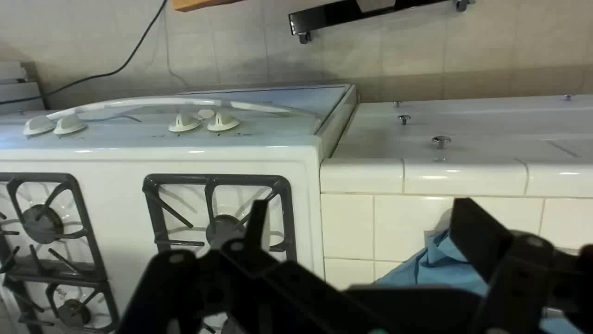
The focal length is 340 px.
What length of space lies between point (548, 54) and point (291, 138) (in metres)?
1.10

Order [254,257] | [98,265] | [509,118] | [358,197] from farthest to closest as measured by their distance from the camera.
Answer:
[509,118]
[98,265]
[358,197]
[254,257]

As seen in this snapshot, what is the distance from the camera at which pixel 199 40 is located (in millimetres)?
1295

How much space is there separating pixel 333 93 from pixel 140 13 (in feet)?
2.80

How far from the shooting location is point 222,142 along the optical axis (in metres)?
0.52

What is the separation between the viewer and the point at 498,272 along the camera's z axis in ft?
0.31

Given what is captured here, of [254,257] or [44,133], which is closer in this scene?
[254,257]

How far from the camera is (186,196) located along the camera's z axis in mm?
568

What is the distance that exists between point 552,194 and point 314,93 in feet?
2.19

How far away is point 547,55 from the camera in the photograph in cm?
113.4

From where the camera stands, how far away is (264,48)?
125.9cm

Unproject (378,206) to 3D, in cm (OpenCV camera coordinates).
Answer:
(11.8, 5.5, 50.2)

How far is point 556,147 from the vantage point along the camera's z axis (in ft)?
1.69

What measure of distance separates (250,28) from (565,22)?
3.430ft

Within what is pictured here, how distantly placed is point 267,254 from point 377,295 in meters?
0.04

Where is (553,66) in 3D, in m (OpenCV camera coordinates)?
(0.850, -0.343, 1.140)

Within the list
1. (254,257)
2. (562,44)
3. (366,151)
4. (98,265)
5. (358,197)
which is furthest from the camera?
(562,44)

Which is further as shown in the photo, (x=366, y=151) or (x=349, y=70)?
(x=349, y=70)

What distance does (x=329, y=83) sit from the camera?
1272 millimetres

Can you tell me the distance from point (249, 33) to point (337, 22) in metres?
0.33

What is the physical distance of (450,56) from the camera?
3.896 ft

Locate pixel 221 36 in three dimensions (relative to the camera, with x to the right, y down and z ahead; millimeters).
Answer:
(-291, -495, 1274)

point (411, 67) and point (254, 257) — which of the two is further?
point (411, 67)
